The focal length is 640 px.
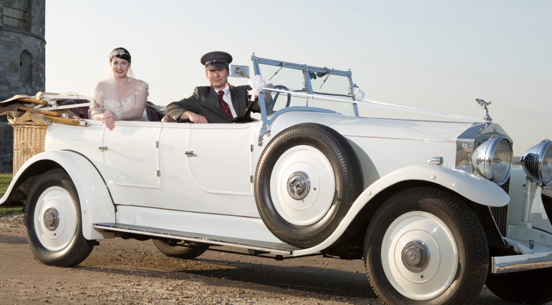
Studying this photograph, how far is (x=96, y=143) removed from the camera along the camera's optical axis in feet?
20.1

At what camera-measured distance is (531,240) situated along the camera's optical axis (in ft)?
14.9

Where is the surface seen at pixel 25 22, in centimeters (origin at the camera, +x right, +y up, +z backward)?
(-1401, 728, -3640)

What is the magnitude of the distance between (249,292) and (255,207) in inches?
25.8

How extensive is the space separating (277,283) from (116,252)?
100 inches

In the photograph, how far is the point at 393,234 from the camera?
407 cm

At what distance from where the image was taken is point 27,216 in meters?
6.32

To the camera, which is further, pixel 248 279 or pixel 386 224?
pixel 248 279

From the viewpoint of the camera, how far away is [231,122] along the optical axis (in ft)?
18.6

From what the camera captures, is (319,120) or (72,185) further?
(72,185)

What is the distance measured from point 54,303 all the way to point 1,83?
33.8m

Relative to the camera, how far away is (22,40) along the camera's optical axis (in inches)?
1404

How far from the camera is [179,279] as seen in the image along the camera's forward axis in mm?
5437

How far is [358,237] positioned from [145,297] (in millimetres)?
1563

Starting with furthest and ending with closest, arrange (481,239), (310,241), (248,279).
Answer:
1. (248,279)
2. (310,241)
3. (481,239)

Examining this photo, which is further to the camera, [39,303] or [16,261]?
[16,261]

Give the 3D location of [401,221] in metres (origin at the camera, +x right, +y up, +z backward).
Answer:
(0.80, -0.44, -4.06)

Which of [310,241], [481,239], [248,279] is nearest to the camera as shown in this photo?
[481,239]

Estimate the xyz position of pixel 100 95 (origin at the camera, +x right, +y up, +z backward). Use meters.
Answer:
(-1.75, 0.57, -6.47)

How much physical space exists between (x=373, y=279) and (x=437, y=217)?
0.60 m

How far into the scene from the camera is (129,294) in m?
4.68

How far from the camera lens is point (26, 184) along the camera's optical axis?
6.66 m

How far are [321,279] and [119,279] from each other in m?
1.80
